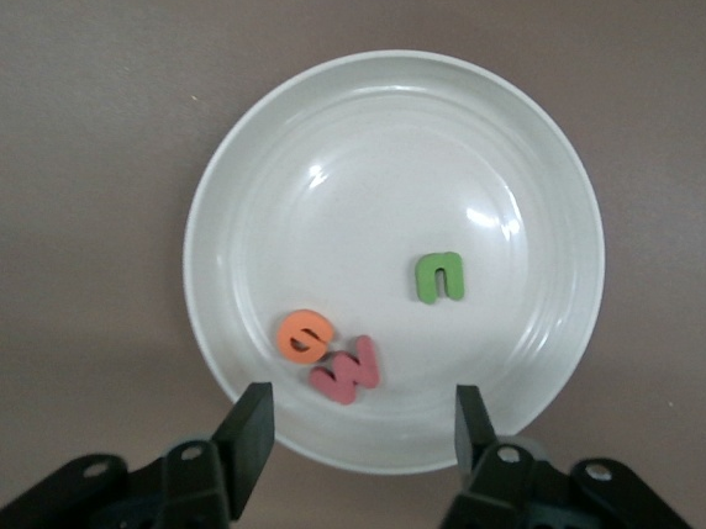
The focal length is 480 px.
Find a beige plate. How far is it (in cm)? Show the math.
Pixel: (519, 159)
Edges: (204, 355), (582, 166)
Size in the image = sqrt((582 - 204)^2 + (355 - 166)^2) = 423 px
Real size: about 19.7 cm
Depth = focal length * real size / size in the image = 480 * 19.7 / 423 = 22.4 cm
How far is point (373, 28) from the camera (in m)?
0.244
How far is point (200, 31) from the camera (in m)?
0.232
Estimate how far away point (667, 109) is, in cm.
26.8
